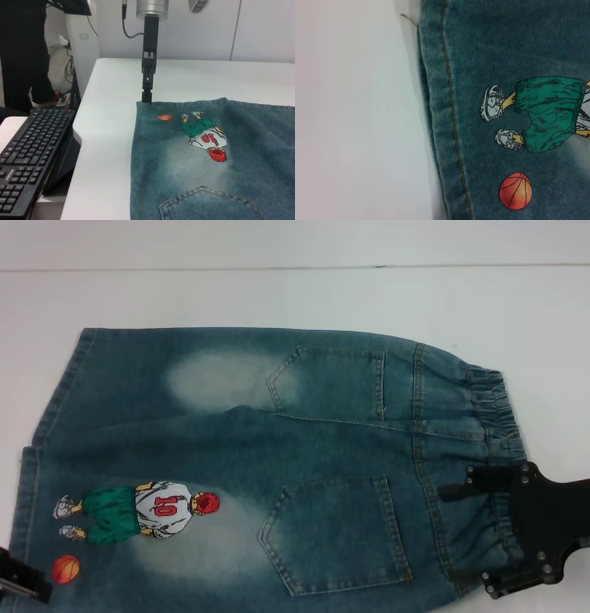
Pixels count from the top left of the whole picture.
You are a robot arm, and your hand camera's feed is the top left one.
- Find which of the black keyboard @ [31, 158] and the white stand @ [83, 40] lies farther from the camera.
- The white stand
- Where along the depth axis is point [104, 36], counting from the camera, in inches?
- 32.8 in
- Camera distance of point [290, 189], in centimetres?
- 39.8 cm
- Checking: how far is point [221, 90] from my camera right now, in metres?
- 0.666 m
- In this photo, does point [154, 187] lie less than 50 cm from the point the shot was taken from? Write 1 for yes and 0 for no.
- 1
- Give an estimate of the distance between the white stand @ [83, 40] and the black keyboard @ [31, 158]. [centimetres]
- 100.6 cm
